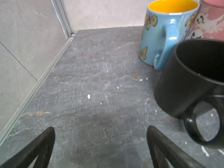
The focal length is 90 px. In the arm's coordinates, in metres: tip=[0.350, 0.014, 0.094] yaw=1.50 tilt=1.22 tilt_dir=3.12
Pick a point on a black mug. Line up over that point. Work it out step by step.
Black mug: at (199, 76)
Spot straight below the gripper: (107, 149)
Offset right in the picture ≈ 0.111 m
Offset up in the picture ≈ 0.044 m
Picture right, in the arm's axes = (cos(yaw), sin(yaw)) = (cos(1.50), sin(1.50)) = (0.071, 0.997)
Picture up, in the arm's axes = (-sin(yaw), cos(yaw)) = (-0.997, 0.071)
Move = offset right × picture right + offset up × picture up = 0.111 × (0.071, 0.997) + 0.044 × (-0.997, 0.071) = (-0.036, 0.114) m
Target = tip + move = (0.350, 0.014) + (-0.036, 0.114) = (0.314, 0.128) m
Distance to move = √((-0.036)² + 0.114²) = 0.120 m
Lined up before the move (within 0.02 m)? 0.120 ≥ 0.02, so no
